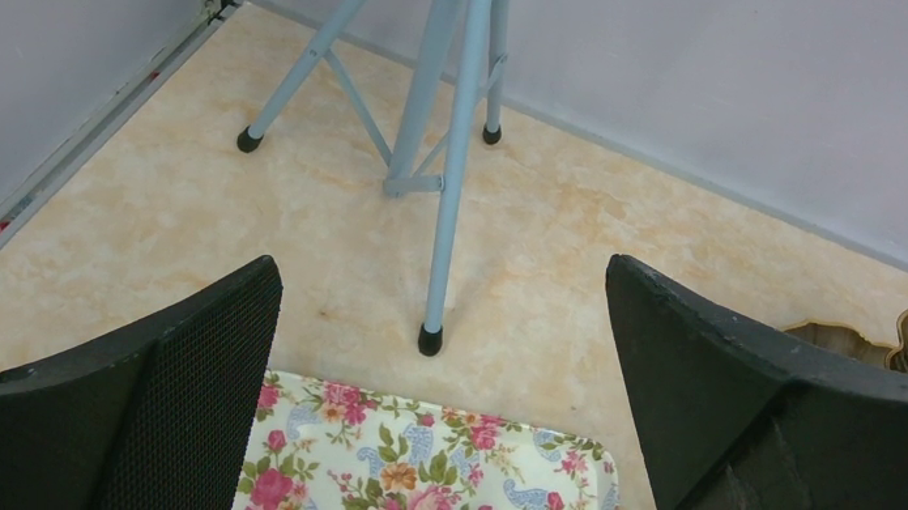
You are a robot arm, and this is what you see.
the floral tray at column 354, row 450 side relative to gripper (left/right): left
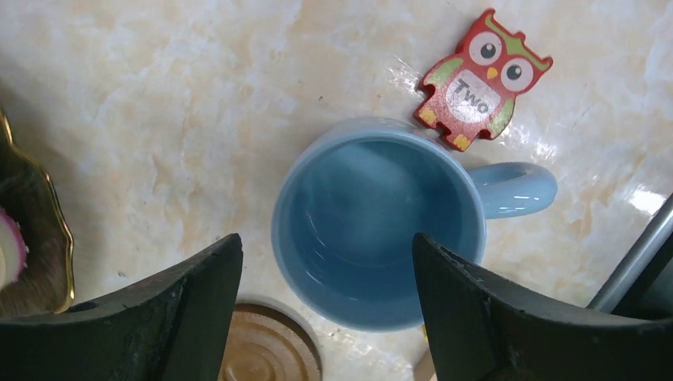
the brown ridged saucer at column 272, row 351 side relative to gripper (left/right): left
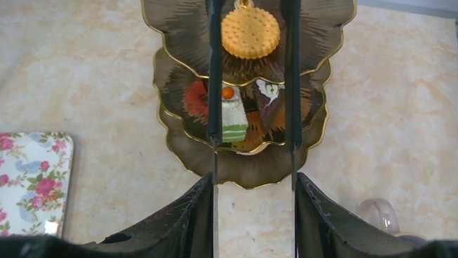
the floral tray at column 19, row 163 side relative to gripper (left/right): left
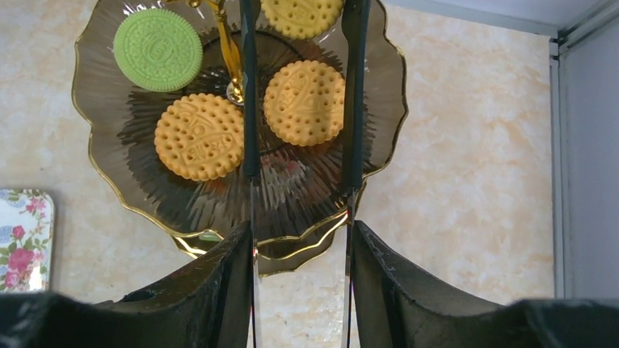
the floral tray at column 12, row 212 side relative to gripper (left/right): left
